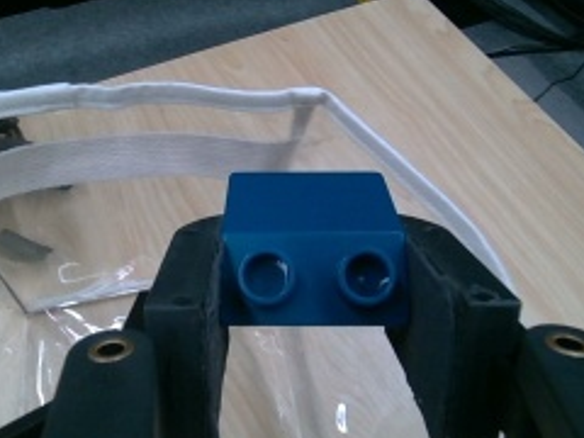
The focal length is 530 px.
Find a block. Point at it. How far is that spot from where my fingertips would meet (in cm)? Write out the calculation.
Where the fingertips would meet: pixel (303, 250), depth ≈ 11.2 cm
Block: pixel (310, 246), depth ≈ 9.0 cm
Forward = object depth - fingertip depth = 9.0 - 11.2 = -2.2 cm
Right of the fingertips ≈ -0.1 cm
Down from the fingertips ≈ -0.2 cm
Straight-line distance = √(forward² + right² + down²) = √((-2.2)² + (-0.1)² + (-0.2)²) = 2.2 cm
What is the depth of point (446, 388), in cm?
7.5
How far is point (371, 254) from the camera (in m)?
0.09
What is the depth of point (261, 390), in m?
0.37
